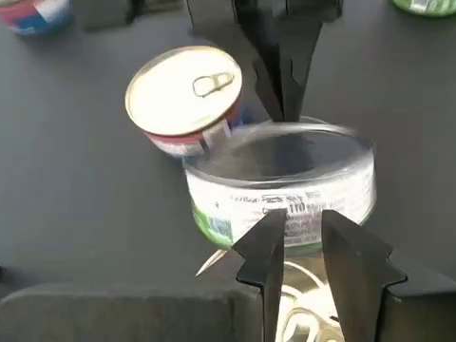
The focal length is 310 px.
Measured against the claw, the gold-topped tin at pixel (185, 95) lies left.
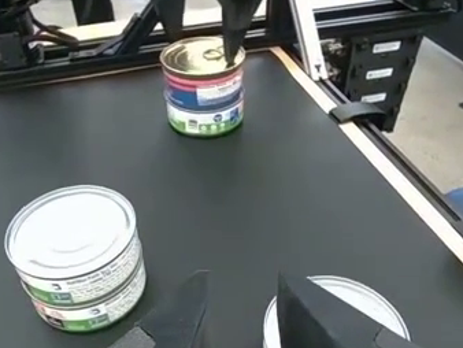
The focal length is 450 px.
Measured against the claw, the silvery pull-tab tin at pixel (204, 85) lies left.
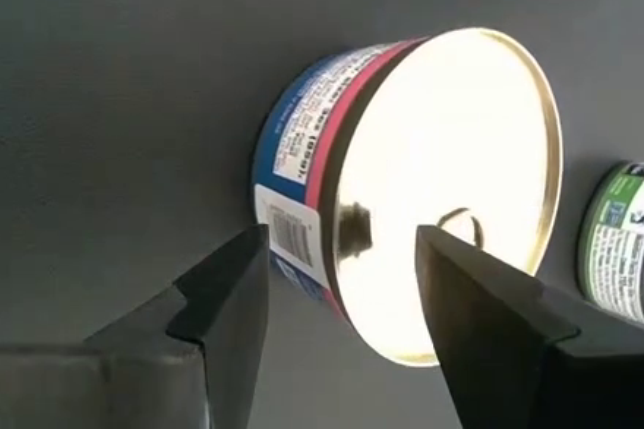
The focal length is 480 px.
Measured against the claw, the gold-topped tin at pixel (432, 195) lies right.
